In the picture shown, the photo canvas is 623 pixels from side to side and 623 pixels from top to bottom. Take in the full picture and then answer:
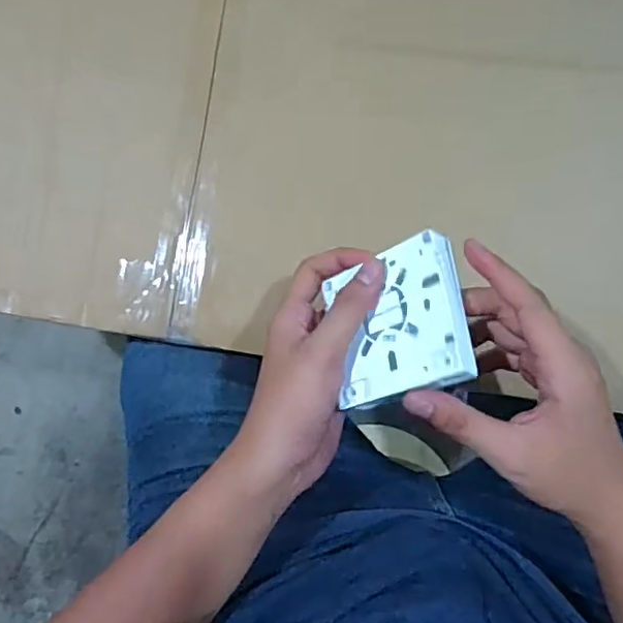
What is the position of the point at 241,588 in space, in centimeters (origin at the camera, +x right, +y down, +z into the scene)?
(-4.5, 18.0, 39.0)

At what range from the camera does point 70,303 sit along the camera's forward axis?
506 mm

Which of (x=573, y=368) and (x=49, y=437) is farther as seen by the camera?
(x=49, y=437)

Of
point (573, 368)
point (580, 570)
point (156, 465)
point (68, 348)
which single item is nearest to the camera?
point (573, 368)

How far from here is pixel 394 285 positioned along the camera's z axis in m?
0.354

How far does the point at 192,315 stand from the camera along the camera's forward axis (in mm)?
499

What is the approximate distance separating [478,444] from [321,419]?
8.9 centimetres

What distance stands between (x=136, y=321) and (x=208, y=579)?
0.745ft

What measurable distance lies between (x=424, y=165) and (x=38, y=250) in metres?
0.354

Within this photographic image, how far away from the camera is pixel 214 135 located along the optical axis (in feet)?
1.655

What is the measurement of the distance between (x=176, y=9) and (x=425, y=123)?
24.1 centimetres

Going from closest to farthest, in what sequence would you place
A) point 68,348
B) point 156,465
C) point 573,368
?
point 573,368, point 156,465, point 68,348

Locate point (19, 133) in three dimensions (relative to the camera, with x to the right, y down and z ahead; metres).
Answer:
(-0.256, -0.157, 0.522)

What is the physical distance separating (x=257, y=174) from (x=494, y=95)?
0.224 m

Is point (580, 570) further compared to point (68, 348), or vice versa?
point (68, 348)

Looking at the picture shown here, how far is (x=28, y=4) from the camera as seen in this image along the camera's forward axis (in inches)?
20.59

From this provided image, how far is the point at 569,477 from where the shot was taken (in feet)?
1.060

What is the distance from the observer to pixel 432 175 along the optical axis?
55.6 cm

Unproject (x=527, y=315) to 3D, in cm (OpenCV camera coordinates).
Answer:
(11.7, 0.2, 32.0)

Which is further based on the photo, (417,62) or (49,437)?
(49,437)

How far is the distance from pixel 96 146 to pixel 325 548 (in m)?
0.382

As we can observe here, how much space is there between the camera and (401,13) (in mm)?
510

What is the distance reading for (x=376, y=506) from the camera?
0.419 meters
